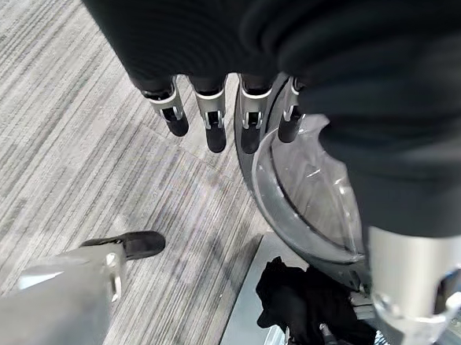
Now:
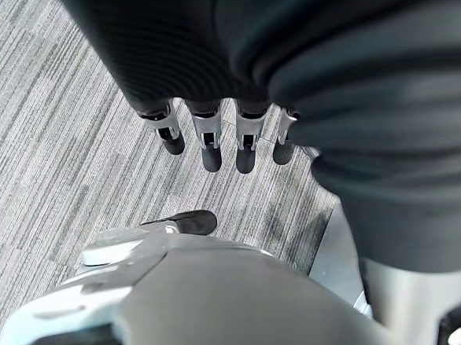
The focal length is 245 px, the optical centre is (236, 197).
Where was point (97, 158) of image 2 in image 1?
[40, 169]
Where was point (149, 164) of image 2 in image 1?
[100, 181]
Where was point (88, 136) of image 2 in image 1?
[32, 144]
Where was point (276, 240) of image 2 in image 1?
[216, 260]
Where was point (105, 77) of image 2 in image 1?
[60, 83]
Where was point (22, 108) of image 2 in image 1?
out of view
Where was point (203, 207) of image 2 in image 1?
[152, 228]
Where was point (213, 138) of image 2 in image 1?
moved
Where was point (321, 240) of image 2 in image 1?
[252, 261]
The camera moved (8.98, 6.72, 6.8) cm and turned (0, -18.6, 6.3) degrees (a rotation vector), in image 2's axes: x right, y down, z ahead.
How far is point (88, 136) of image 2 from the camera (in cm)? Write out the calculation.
Same point in image 1: (32, 144)
Lens distortion: small
Without the rotation = (32, 144) rotated by (0, 18.6, -6.3) degrees = (137, 168)
Parallax in x = 137 − 88 = 49 px
Pixels from centre = 137 − 236 = -99 px
Depth = (focal length × move right − pixels from centre × move ahead) ÷ parallax = (245 × 8.98 − (-99) × 6.8) ÷ 49 = (2200.1 − (-673.2)) ÷ 49 = 2873.3 ÷ 49 = 58.6 cm
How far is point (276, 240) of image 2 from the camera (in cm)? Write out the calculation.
Same point in image 1: (216, 260)
Lens distortion: small
Without the rotation = (216, 260) rotated by (0, 18.6, -6.3) degrees = (304, 259)
Parallax in x = 304 − 276 = 28 px
Pixels from centre = 304 − 236 = 68 px
Depth = (focal length × move right − pixels from centre × move ahead) ÷ parallax = (245 × 8.98 − 68 × 6.8) ÷ 28 = (2200.1 − 462.4) ÷ 28 = 1737.7 ÷ 28 = 62.1 cm
